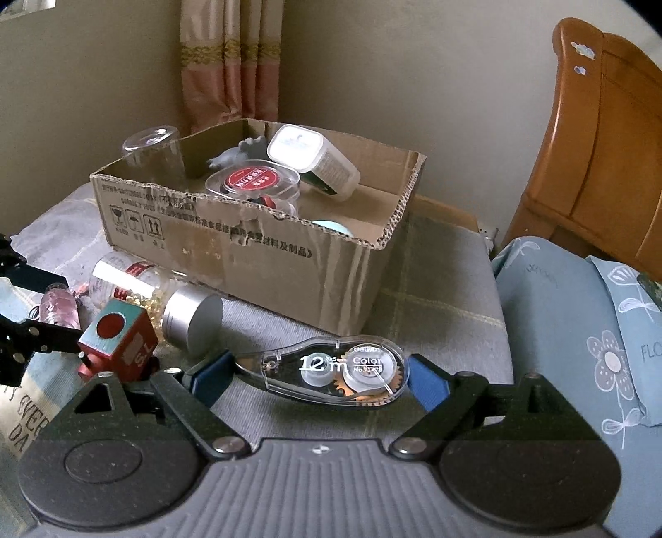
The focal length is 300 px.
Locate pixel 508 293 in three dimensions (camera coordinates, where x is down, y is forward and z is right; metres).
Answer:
(0.021, 0.556, 0.390)

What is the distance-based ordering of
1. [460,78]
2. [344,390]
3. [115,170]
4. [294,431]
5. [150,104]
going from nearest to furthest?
[344,390]
[294,431]
[115,170]
[150,104]
[460,78]

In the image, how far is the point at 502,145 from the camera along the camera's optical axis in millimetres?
692

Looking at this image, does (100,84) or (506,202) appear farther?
(506,202)

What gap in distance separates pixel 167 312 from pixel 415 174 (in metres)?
0.229

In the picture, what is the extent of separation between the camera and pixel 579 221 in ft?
1.727

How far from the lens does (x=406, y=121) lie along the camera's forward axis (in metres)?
0.773

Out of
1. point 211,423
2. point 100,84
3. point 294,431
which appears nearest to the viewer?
point 211,423

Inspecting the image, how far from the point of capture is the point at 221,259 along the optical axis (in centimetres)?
19.7

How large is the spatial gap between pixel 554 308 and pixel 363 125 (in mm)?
711

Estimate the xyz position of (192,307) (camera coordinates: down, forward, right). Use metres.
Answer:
(0.013, 0.158, -0.070)

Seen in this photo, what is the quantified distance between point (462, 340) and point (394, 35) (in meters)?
0.843

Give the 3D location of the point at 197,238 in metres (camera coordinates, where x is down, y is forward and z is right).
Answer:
(-0.030, 0.195, -0.082)

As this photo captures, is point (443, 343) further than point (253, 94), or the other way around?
point (253, 94)

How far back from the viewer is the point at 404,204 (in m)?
0.197

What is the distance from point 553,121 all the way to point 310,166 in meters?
0.639

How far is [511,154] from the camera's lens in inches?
27.27

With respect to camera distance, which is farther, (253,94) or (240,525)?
(253,94)

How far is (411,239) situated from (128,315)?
27.4cm

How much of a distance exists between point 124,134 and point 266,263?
0.653 m

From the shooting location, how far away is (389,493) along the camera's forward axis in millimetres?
43

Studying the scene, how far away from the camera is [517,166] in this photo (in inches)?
27.68

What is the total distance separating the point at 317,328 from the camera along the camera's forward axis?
8.22 inches
